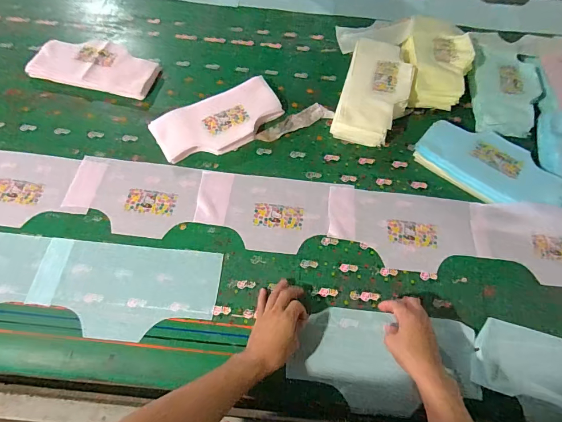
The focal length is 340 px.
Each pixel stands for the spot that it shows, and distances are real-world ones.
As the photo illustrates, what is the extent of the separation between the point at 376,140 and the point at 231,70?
40.7 centimetres

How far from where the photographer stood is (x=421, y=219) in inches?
27.49

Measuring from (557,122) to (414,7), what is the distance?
51.2 cm

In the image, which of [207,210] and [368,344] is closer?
[368,344]

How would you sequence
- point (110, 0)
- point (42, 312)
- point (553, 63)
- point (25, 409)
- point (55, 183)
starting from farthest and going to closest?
point (110, 0) → point (553, 63) → point (55, 183) → point (42, 312) → point (25, 409)

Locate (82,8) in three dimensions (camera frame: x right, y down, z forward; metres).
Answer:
(-0.543, -0.554, 0.925)

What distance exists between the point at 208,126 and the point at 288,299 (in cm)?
42.0

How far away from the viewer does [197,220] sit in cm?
68.0

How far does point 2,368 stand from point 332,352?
0.552 meters

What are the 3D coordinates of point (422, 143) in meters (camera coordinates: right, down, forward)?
(0.311, -0.149, 0.746)

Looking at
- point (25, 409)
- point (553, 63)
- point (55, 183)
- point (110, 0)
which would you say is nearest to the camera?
point (25, 409)

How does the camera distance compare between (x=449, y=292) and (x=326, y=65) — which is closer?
(x=449, y=292)

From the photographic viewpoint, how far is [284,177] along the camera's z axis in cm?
73.8

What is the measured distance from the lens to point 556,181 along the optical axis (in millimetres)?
696

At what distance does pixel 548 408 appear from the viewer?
1.811ft

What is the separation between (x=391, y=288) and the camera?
2.077 ft

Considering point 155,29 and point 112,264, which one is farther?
point 155,29

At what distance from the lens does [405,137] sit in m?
0.783

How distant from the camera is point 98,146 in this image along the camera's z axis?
2.435 ft

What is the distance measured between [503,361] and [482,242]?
21.9 centimetres

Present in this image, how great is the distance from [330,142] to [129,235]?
1.544 feet

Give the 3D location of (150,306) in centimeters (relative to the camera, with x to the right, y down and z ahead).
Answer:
(-23.4, 17.1, 60.5)

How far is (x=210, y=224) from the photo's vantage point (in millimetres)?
675
